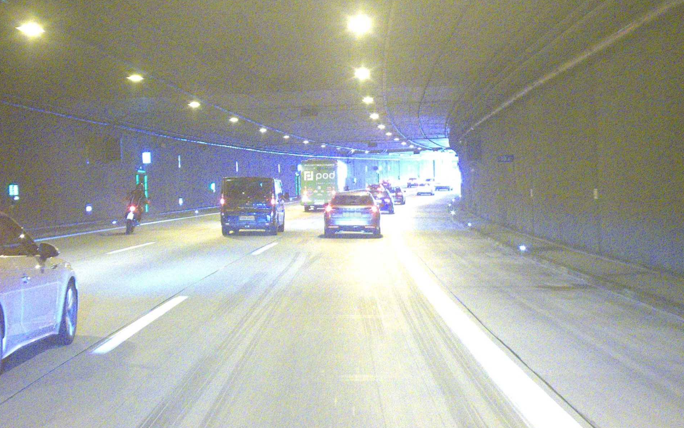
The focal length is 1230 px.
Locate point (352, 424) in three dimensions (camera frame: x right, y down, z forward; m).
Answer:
(0.07, 1.37, 8.11)

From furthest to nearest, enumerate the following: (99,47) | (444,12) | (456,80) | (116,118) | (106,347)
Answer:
(116,118) → (456,80) → (99,47) → (444,12) → (106,347)

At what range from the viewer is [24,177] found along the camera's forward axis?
39.8 metres

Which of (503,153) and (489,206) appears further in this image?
(489,206)

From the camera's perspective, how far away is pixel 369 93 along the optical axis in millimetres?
47787

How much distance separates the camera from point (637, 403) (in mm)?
8907

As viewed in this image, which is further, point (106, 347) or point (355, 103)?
point (355, 103)

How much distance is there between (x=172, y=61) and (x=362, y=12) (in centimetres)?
991

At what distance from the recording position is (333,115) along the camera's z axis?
61667 millimetres

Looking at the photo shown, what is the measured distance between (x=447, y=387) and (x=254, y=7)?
51.1ft

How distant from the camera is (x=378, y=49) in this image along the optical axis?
32.2m

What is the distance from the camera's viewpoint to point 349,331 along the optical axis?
524 inches

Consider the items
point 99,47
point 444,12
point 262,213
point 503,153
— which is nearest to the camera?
point 444,12

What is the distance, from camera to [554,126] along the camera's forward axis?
3211cm

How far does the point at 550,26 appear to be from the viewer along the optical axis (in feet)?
93.7

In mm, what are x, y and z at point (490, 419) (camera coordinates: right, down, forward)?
(996, 1371, 8299)

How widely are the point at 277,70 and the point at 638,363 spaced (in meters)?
27.2

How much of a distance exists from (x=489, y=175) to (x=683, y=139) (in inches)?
1482

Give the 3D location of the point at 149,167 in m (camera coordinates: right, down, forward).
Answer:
(-9.23, -2.23, 59.23)

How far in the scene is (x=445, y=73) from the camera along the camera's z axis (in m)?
39.7

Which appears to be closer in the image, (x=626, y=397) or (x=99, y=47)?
(x=626, y=397)

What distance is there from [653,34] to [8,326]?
14.1 metres

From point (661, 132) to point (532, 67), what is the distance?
33.6 ft
